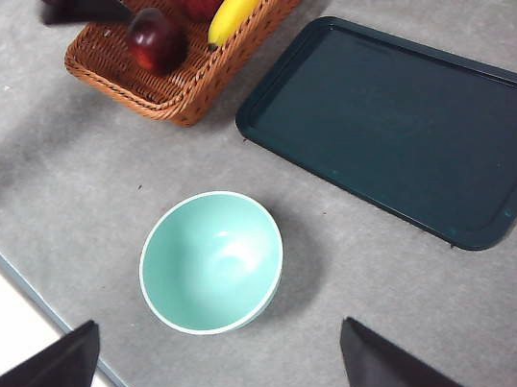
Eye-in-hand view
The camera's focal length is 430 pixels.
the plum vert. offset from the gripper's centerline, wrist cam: Up by 91 millimeters
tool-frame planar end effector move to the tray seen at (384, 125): Right by 150 millimeters, up by 17 millimeters
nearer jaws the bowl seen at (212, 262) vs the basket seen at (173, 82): The bowl
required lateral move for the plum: Left
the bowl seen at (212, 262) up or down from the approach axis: Down
